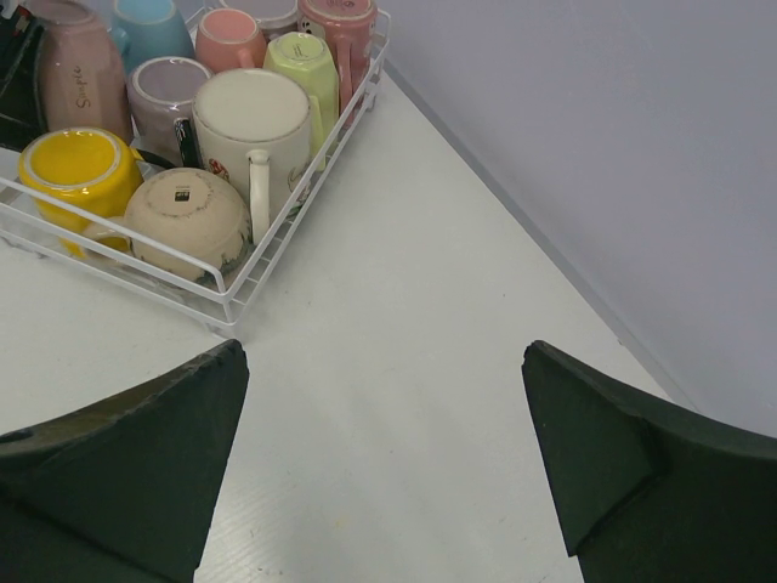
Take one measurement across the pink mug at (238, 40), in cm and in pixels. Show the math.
True span ≈ 6.6 cm
Edges: (197, 40), (265, 40)
Span in pixels = 265 − 197 = 68 px
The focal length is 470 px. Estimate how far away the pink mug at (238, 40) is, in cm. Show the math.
Depth = focal length × true span ÷ span in pixels = 470 × 6.6 ÷ 68 = 45.6 cm
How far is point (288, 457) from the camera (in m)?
0.418
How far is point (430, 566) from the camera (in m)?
0.394
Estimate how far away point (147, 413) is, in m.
0.089
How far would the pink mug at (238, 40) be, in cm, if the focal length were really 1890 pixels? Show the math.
Depth = focal length × true span ÷ span in pixels = 1890 × 6.6 ÷ 68 = 183.4 cm
